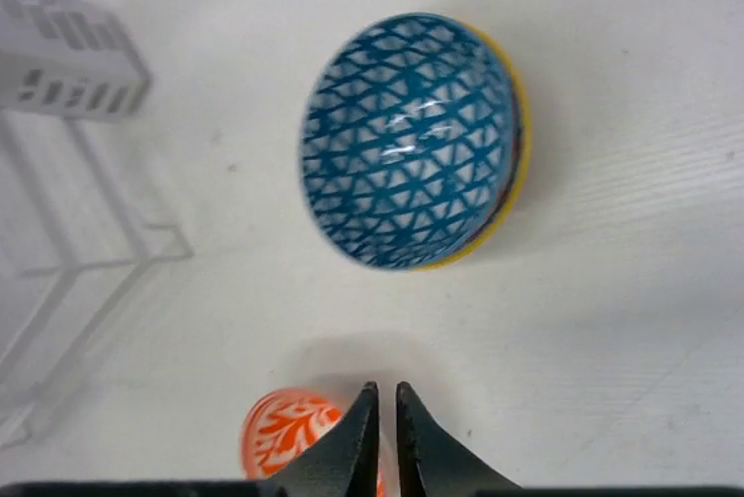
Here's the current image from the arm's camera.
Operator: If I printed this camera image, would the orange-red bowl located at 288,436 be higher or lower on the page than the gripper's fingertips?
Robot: lower
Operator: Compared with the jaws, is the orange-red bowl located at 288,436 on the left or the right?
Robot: left
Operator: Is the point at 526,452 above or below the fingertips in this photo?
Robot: below
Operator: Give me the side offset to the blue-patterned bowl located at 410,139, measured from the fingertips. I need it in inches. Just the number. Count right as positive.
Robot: 0.4
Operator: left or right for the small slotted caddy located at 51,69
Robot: left
